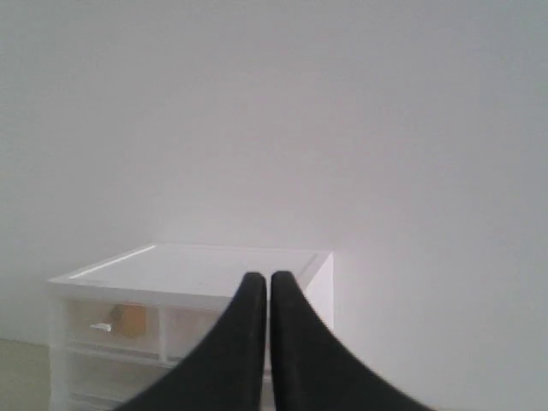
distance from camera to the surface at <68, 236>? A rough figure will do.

846 millimetres

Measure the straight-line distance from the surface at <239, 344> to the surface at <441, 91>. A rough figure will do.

611 millimetres

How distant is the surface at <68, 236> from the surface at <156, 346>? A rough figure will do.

409 millimetres

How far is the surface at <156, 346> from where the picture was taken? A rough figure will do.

545 millimetres

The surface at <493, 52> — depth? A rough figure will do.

586 millimetres

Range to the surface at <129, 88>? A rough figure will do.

761 millimetres

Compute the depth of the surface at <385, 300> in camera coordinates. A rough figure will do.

671 millimetres

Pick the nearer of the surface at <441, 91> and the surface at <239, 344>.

The surface at <239, 344>

